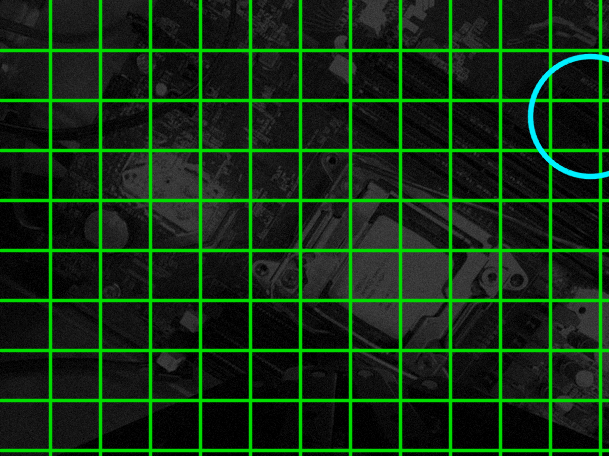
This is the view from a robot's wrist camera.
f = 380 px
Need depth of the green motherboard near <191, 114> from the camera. 5.7 inches from the camera.
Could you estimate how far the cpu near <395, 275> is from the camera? Looks like 6.0 inches.
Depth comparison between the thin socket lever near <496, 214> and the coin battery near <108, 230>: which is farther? The coin battery, by depth.
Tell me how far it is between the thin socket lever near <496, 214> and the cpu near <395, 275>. They're about 1.8 inches apart.
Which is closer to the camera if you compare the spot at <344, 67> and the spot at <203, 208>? The nearer one is the spot at <344, 67>.
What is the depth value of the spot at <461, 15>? Estimated at 5.8 inches.
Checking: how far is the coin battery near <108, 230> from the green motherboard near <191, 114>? roughly 2.5 inches
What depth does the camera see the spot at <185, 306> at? It's 6.6 inches away.
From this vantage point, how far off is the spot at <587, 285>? Estimated at 6.2 inches.
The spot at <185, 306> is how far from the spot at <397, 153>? 4.5 inches or so.
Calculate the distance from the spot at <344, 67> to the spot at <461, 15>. It's about 2.2 inches.
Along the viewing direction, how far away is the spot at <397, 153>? About 6.0 inches from the camera.
